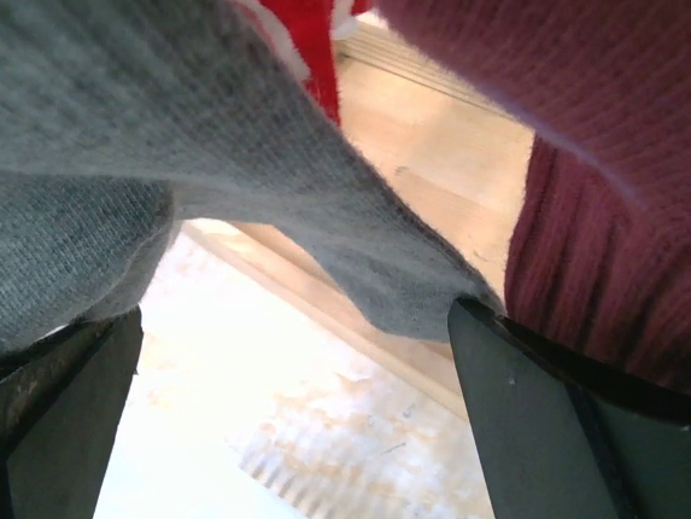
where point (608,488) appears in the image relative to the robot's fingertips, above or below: Below.
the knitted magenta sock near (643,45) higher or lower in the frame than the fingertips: Higher.
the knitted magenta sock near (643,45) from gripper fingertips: 0.106 m.
